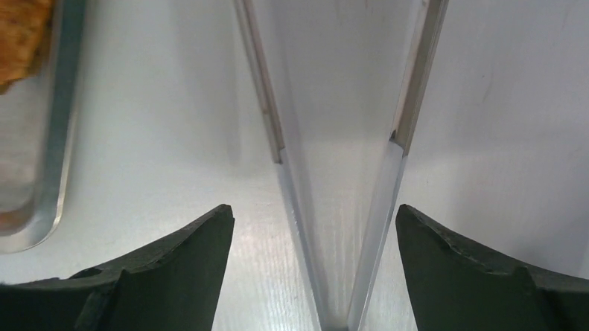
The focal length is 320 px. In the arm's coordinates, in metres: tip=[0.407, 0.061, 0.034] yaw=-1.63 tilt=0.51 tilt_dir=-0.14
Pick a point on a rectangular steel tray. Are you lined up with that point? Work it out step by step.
Rectangular steel tray: at (38, 108)
Spot straight below the gripper: (313, 192)
Offset right in the image ≈ -0.126 m
Offset up in the image ≈ 0.045 m
Image right, in the arm's axes = (cos(yaw), sin(yaw)) = (cos(-1.63), sin(-1.63)) = (-0.059, -0.998)
Image up, in the arm's axes = (-sin(yaw), cos(yaw)) = (0.998, -0.059)
Move = offset right × image right + offset up × image up = -0.126 × (-0.059, -0.998) + 0.045 × (0.998, -0.059) = (0.052, 0.123) m
Target = tip + move = (0.407, 0.061) + (0.052, 0.123) = (0.459, 0.184) m
Length of the move = √(0.052² + 0.123²) = 0.134 m
Lined up (within 0.02 m)? 0.134 ≥ 0.02, so no
